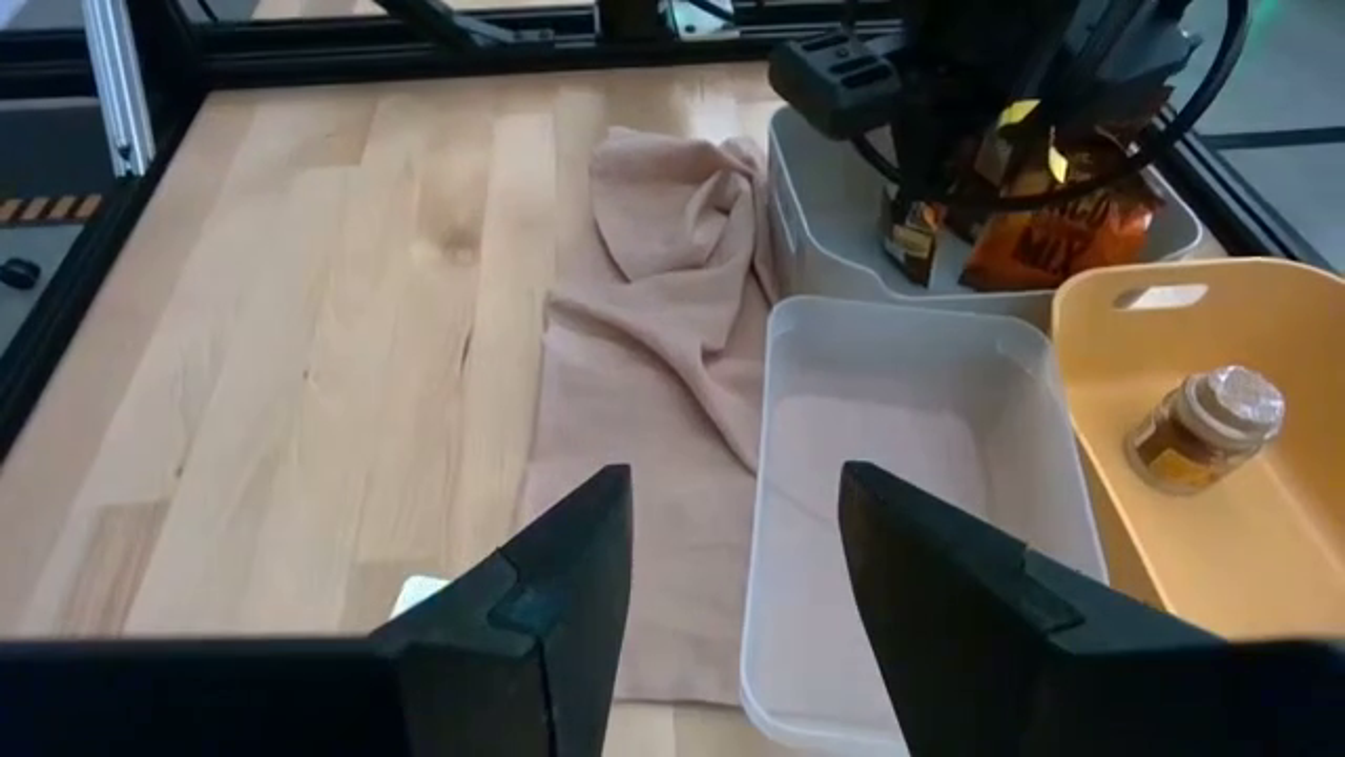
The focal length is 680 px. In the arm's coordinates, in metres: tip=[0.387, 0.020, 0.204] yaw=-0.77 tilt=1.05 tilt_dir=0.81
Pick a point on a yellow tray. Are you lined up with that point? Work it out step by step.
Yellow tray: pixel (1283, 316)
Where the gripper would land if lowered straight down: (712, 750)
Error right in the image ≈ 0.283 m
Error up in the image ≈ 0.176 m
Image right, in the arm's axes = (cos(yaw), sin(yaw)) = (cos(-0.77), sin(-0.77)) = (0.718, -0.696)
Image up, in the arm's axes = (-sin(yaw), cos(yaw)) = (0.696, 0.718)
Move = error right · image right + error up · image up = 0.283 · (0.718, -0.696) + 0.176 · (0.696, 0.718) = (0.326, -0.071) m
Target = tip + move = (0.387, 0.020) + (0.326, -0.071) = (0.713, -0.051) m
Length of the move = √(0.326² + (-0.071)²) = 0.334 m
Lined up (within 0.02 m)? 0.334 ≥ 0.02, so no
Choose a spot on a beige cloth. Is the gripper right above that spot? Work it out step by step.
Beige cloth: pixel (654, 358)
Where the gripper would land if lowered straight down: (712, 750)
Error right in the image ≈ -0.025 m
Error up in the image ≈ 0.190 m
Image right, in the arm's axes = (cos(yaw), sin(yaw)) = (cos(-0.77), sin(-0.77)) = (0.718, -0.696)
Image up, in the arm's axes = (-sin(yaw), cos(yaw)) = (0.696, 0.718)
Move = error right · image right + error up · image up = -0.025 · (0.718, -0.696) + 0.190 · (0.696, 0.718) = (0.114, 0.154) m
Target = tip + move = (0.387, 0.020) + (0.114, 0.154) = (0.501, 0.174) m
Length of the move = √(0.114² + 0.154²) = 0.192 m
Lined up (within 0.02 m)? 0.192 ≥ 0.02, so no
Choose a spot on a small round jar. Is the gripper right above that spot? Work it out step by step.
Small round jar: pixel (1203, 427)
Where the gripper would land if lowered straight down: (712, 750)
Error right in the image ≈ 0.222 m
Error up in the image ≈ 0.118 m
Image right, in the arm's axes = (cos(yaw), sin(yaw)) = (cos(-0.77), sin(-0.77)) = (0.718, -0.696)
Image up, in the arm's axes = (-sin(yaw), cos(yaw)) = (0.696, 0.718)
Move = error right · image right + error up · image up = 0.222 · (0.718, -0.696) + 0.118 · (0.696, 0.718) = (0.242, -0.070) m
Target = tip + move = (0.387, 0.020) + (0.242, -0.070) = (0.629, -0.050) m
Length of the move = √(0.242² + (-0.070)²) = 0.252 m
Lined up (within 0.02 m)? 0.252 ≥ 0.02, so no
